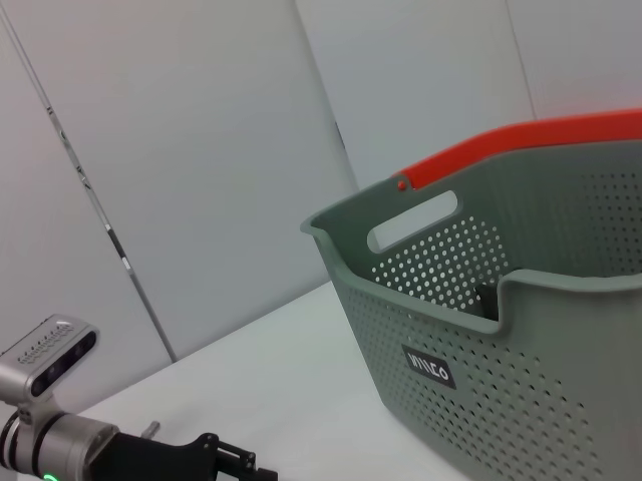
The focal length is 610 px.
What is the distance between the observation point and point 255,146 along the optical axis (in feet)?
3.020

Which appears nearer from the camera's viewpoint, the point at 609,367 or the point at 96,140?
the point at 609,367

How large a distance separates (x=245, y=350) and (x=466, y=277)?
349 mm

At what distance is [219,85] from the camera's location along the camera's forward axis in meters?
0.885

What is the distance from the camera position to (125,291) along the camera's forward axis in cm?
88.3

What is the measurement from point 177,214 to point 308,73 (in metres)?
0.294

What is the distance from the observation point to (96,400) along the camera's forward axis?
2.912 ft

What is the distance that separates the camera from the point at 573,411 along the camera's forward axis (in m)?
0.315

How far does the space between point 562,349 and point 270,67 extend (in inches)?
28.22

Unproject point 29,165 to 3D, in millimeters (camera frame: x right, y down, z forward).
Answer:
(-392, -102, 809)

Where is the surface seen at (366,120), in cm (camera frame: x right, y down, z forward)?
(5.7, -17.8, 87.9)

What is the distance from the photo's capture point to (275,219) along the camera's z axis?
952mm

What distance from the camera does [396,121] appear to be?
81.9 cm

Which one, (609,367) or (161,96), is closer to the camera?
(609,367)

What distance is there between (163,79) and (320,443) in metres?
0.549

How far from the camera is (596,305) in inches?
10.43

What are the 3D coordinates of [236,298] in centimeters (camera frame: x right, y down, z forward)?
(-14.2, 8.6, 94.7)

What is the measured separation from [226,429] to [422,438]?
0.246 metres

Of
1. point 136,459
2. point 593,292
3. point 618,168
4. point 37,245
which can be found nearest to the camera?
point 593,292

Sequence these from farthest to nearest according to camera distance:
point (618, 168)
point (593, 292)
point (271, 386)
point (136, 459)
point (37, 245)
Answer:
point (37, 245)
point (271, 386)
point (618, 168)
point (136, 459)
point (593, 292)

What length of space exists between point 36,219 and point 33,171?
64 mm

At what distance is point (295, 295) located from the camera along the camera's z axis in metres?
0.981

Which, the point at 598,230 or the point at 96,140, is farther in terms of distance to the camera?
the point at 96,140
